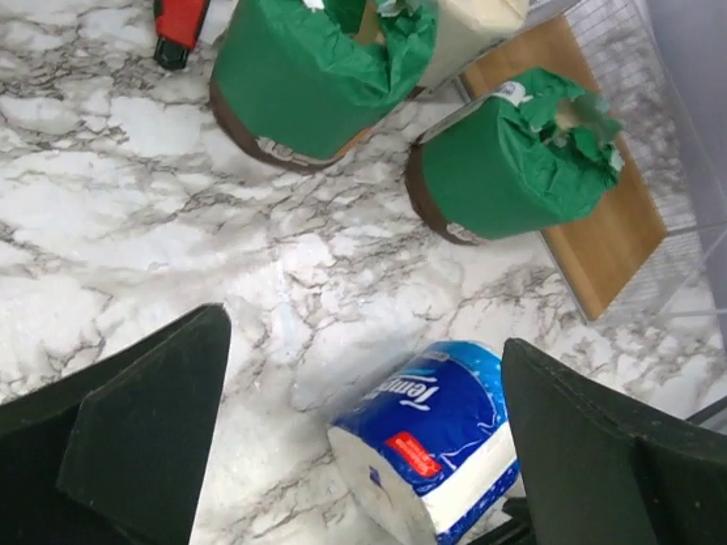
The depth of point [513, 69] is 20.3 inches.
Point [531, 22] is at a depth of 20.3 inches.
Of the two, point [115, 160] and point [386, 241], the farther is point [386, 241].
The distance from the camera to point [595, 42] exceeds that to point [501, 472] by 12.1 inches.
